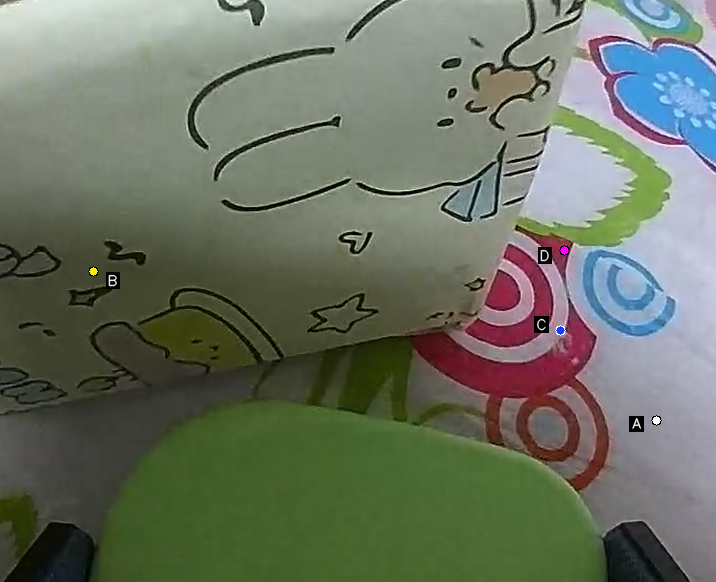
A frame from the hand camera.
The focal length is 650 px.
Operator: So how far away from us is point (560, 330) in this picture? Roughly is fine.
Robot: 16 centimeters
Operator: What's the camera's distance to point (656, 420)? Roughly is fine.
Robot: 14 centimeters
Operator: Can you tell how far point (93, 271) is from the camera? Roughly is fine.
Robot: 9 centimeters
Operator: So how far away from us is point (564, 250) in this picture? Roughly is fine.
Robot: 17 centimeters
